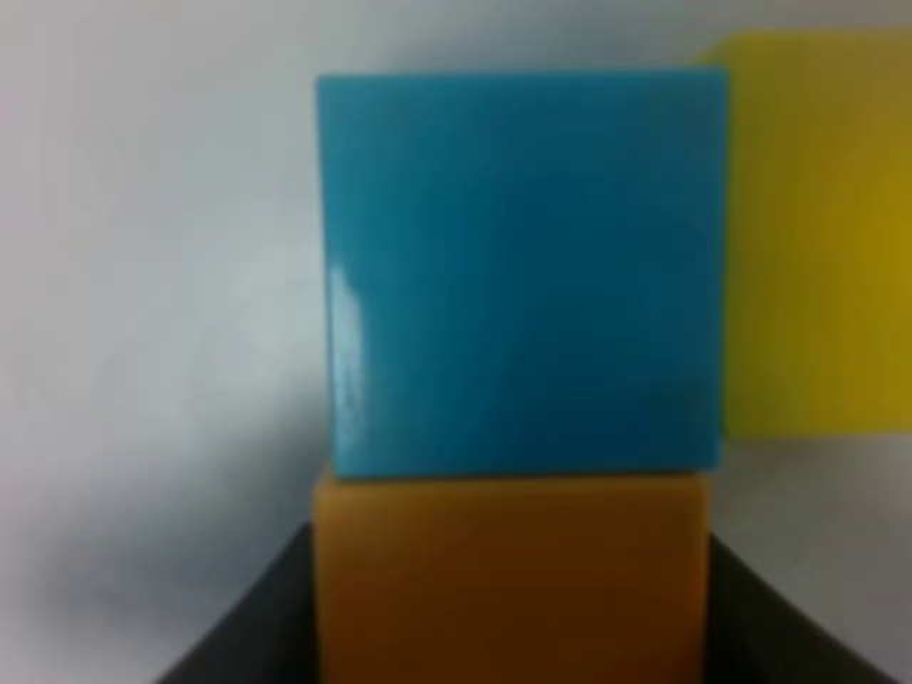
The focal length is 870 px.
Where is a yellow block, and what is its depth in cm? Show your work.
Position in the image: (820, 230)
Endpoints: (809, 31), (814, 433)
Size in pixels = sqrt((814 - 809)^2 + (433 - 31)^2) = 402 px
True size ≈ 4.6 cm
Distance = focal length * true size / size in pixels = 870 * 4.6 / 402 = 10.0 cm
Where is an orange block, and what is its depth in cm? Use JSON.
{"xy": [510, 599], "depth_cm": 9.7}
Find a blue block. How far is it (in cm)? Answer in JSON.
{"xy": [520, 271], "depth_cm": 9.1}
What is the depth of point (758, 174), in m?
0.10
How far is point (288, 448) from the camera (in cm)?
13.2
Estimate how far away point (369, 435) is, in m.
0.09
